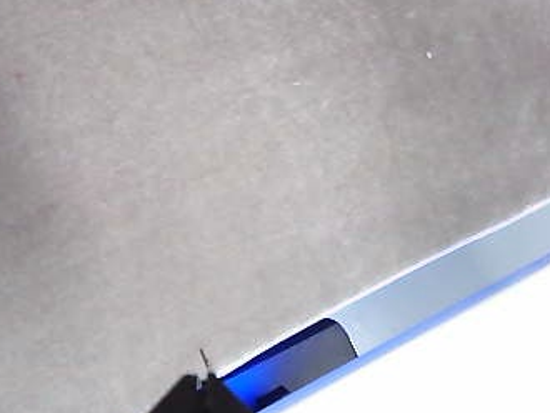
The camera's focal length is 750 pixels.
> closest to cam between the spot at pixel 95,400 and the spot at pixel 527,217?
The spot at pixel 95,400.
> I'm trying to tell which is farther from the camera, the spot at pixel 435,177 or the spot at pixel 60,408.
The spot at pixel 435,177.
> At what distance from the camera does the spot at pixel 32,262 appear? A rough figure will do.
289 mm.
> How far into the scene is the spot at pixel 442,382, counting from the camera? A rough figure will do.
354 mm.
> Depth of the spot at pixel 114,390 from the viewer? A rough figure will do.
293 mm.
